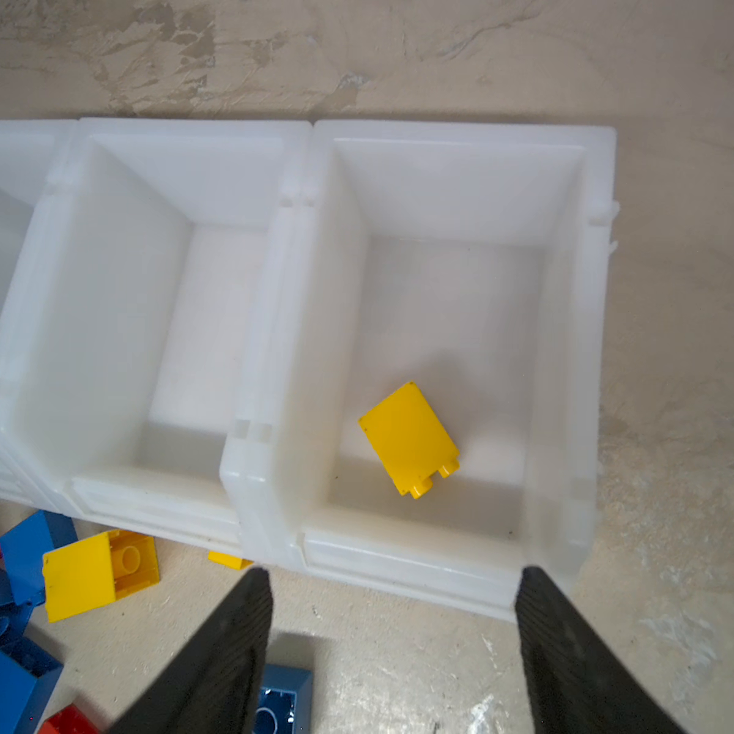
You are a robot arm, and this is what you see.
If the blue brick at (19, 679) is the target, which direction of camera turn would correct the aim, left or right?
Left.
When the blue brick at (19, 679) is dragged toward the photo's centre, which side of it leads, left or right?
Right.
